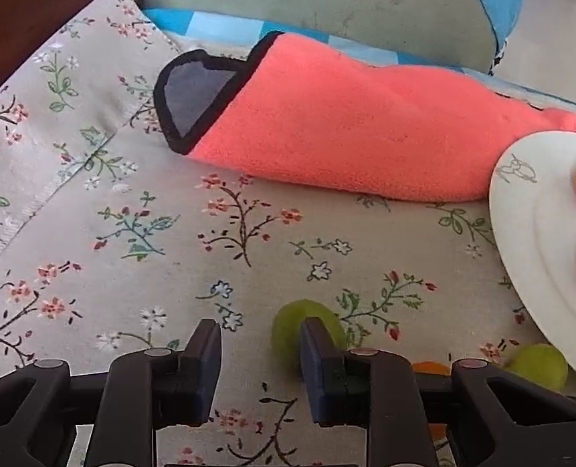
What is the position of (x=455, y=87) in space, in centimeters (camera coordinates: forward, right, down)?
(30.2, 10.9, -9.3)

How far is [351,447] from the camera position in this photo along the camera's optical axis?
0.587 feet

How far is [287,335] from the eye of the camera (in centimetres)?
20.0

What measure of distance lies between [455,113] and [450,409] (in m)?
0.23

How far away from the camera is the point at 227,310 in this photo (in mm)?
211

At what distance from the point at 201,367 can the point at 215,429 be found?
0.274ft

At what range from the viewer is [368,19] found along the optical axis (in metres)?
0.38

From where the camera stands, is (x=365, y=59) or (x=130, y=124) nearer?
(x=130, y=124)

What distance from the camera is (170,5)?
0.41 metres

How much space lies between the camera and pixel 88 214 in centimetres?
23.8

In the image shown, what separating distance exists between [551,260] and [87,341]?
23.0 centimetres

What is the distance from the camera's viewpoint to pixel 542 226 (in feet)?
0.83

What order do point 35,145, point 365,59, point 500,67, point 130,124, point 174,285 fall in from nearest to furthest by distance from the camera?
1. point 174,285
2. point 35,145
3. point 130,124
4. point 365,59
5. point 500,67

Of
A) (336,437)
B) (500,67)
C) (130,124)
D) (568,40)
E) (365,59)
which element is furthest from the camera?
(568,40)

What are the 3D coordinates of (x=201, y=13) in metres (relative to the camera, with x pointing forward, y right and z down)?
(0.374, -0.069, -0.179)

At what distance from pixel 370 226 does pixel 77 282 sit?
5.71 inches

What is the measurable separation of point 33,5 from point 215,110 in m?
0.14

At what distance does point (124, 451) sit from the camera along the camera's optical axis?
0.220ft

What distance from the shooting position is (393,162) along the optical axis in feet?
0.85

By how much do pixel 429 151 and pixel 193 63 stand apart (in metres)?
0.16

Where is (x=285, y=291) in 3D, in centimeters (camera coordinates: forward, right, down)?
(22.0, -0.1, 2.6)

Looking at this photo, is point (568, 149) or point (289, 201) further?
point (568, 149)
